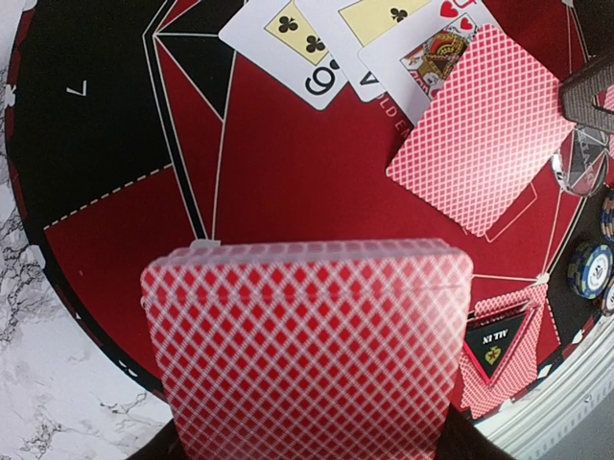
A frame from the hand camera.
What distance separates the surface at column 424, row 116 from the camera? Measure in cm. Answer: Depth: 13.6 centimeters.
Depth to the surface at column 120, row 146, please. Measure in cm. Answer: Approximately 13.4 centimeters.
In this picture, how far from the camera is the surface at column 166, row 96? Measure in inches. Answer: 5.2 inches from the camera.
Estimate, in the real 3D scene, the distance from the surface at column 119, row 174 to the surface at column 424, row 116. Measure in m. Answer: Estimated: 0.148 meters.
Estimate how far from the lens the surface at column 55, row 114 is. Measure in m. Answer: Maybe 0.125 meters.
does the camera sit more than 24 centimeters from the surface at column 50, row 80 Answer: no
